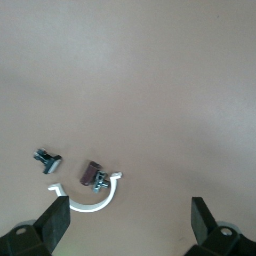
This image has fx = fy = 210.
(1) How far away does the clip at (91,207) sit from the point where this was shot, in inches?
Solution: It's roughly 22.7 in from the lens.
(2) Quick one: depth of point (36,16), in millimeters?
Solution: 505 mm or so.
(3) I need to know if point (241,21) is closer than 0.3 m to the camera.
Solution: No
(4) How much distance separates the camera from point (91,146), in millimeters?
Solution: Approximately 556 mm.
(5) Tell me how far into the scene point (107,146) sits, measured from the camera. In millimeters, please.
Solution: Roughly 553 mm from the viewpoint.
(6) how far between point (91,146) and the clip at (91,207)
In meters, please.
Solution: Close to 0.173 m.
